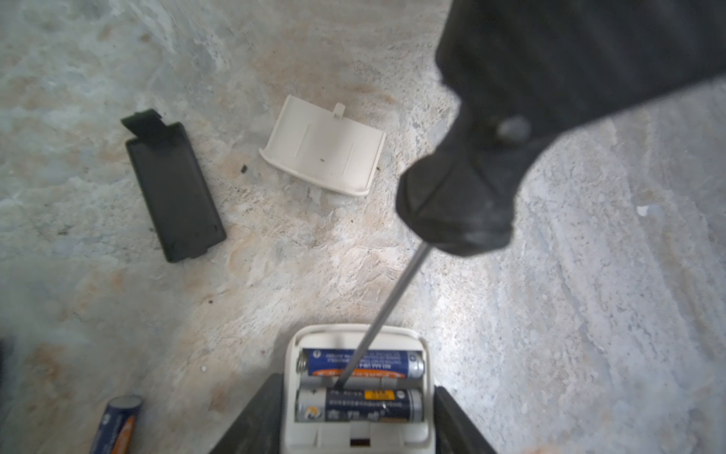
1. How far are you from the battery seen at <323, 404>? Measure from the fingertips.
0.5 in
